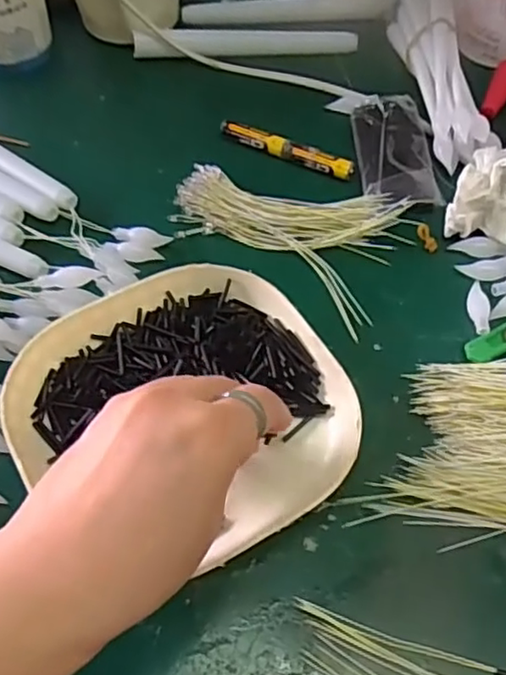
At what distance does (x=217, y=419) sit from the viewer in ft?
0.671

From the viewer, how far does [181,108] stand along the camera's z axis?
0.426m

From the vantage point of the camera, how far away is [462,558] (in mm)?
256

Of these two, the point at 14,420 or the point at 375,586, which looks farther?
the point at 14,420

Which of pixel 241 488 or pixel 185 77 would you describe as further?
pixel 185 77

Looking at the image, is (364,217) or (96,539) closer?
(96,539)

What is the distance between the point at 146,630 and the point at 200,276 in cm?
16.7

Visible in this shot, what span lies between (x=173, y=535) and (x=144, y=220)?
21.2 cm

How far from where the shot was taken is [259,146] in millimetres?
397

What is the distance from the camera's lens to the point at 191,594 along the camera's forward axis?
25.3cm

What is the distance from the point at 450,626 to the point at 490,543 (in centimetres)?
4.0

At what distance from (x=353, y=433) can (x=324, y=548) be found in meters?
0.050

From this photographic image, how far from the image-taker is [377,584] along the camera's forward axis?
0.252 m

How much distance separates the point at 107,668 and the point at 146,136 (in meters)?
0.304

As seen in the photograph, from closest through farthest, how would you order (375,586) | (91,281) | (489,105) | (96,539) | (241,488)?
1. (96,539)
2. (375,586)
3. (241,488)
4. (91,281)
5. (489,105)

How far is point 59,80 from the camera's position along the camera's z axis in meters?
0.443

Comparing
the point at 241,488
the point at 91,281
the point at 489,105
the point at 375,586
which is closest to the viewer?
the point at 375,586

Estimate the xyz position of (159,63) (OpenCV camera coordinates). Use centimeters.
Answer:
(-6.2, -18.4, 45.0)

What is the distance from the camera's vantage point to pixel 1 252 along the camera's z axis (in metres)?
0.344

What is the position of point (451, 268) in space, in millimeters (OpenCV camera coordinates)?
(106, -36, 341)

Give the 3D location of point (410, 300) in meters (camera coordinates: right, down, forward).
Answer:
(0.082, -0.019, 0.333)

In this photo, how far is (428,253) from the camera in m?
0.349

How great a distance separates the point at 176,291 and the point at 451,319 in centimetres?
14.0
